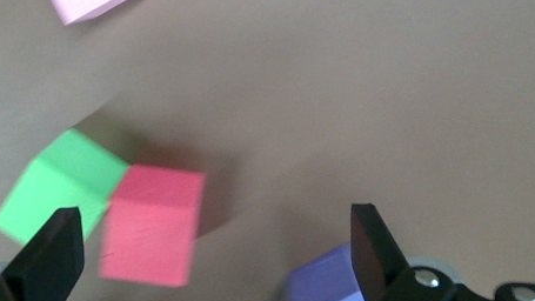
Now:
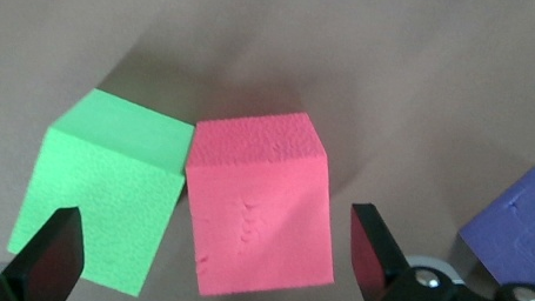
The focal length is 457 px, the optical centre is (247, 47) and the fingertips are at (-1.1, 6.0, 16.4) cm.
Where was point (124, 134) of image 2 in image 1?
[80, 166]
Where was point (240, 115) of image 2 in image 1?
[161, 165]
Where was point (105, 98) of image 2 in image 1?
[76, 135]
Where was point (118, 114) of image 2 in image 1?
[81, 150]
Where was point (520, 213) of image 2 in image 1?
[320, 271]
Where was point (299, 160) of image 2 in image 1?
[180, 208]
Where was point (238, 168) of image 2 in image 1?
[141, 204]
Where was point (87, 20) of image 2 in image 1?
[74, 85]
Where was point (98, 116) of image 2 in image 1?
[67, 150]
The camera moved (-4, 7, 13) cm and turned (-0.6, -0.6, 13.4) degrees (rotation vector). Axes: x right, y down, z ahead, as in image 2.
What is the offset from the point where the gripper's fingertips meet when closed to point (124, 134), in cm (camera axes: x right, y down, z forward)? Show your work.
Same point in image 1: (80, 166)
Lens distortion: small
Corrected for the turn = (80, 166) rotated by (0.6, 0.6, -13.4) degrees = (117, 195)
Disparity in y = 195 - 134 = 61 px
Pixels from centre = 195 - 47 = 148 px
Depth = (focal length * move down - pixels from centre * move ahead) / disparity = (457 * 7 - 148 * 13) / 61 = (3199 - 1924) / 61 = 1275 / 61 = 20.9 cm
Right of the camera = (x - centre x) * depth / focal length = (124 - 247) * 20.9 / 457 = -5.6 cm
Down from the camera = (y - centre y) * depth / focal length = (134 - 47) * 20.9 / 457 = 4.0 cm
Offset = (right, down, depth) - fingertips = (-5.6, 4.0, 20.9) - (-1.1, 6.0, 16.4) = (-4.5, -2.0, 4.5) cm
If I closed now, would that point be between the fingertips? no
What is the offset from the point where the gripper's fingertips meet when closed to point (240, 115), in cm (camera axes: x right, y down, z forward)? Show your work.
Same point in image 1: (161, 165)
Lens distortion: small
Corrected for the turn = (161, 165) rotated by (0.6, 0.6, -13.4) degrees = (195, 176)
Disparity in y = 176 - 115 = 61 px
Pixels from centre = 176 - 47 = 129 px
Depth = (focal length * move down - pixels from centre * move ahead) / disparity = (457 * 7 - 129 * 13) / 61 = (3199 - 1677) / 61 = 1522 / 61 = 25.0 cm
Right of the camera = (x - centre x) * depth / focal length = (240 - 247) * 25.0 / 457 = -0.4 cm
Down from the camera = (y - centre y) * depth / focal length = (115 - 47) * 25.0 / 457 = 3.7 cm
Offset = (right, down, depth) - fingertips = (-0.4, 3.7, 25.0) - (-1.1, 6.0, 16.4) = (0.7, -2.3, 8.6) cm
If I closed now, would that point be between the fingertips? no
